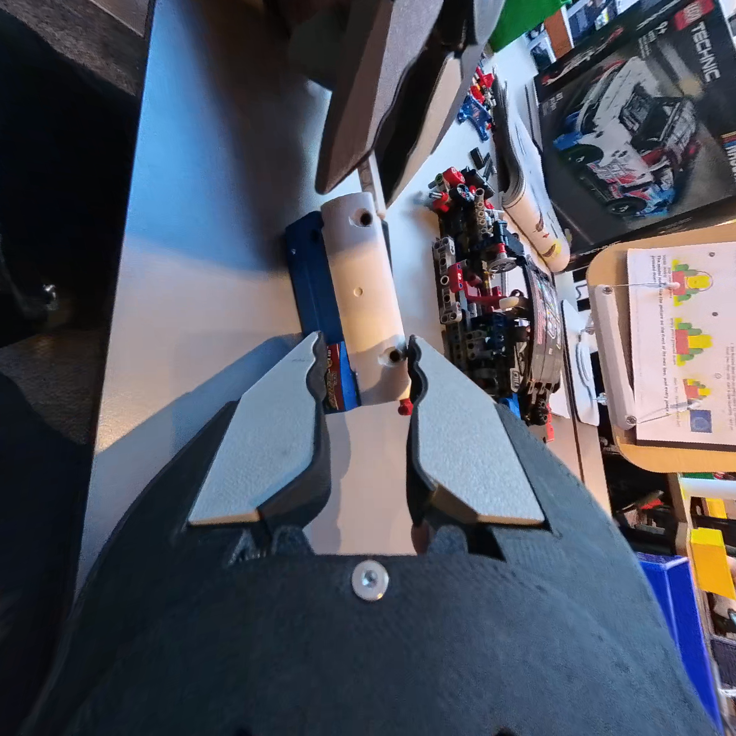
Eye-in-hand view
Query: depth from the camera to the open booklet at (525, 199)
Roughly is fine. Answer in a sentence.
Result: The depth is 39 cm.
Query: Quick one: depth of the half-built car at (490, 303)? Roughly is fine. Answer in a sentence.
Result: I'd estimate 24 cm.
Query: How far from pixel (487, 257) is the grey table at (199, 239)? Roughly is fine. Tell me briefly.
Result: Roughly 22 cm in a straight line.
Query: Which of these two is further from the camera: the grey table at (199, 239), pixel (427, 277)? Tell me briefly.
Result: Farther: pixel (427, 277)
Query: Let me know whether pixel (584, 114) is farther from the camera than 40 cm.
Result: yes
